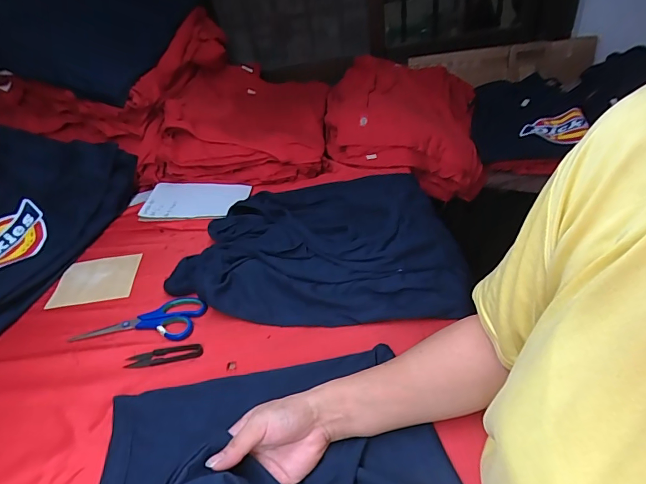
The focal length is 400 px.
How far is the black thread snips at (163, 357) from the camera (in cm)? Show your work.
Edges: (124, 365), (203, 351)
Actual size ≈ 10.6 cm
Size in pixels = √((203 - 124)² + (365 - 351)²) = 80 px
Distance = focal length × actual size / size in pixels = 400 × 10.6 / 80 = 53.0 cm
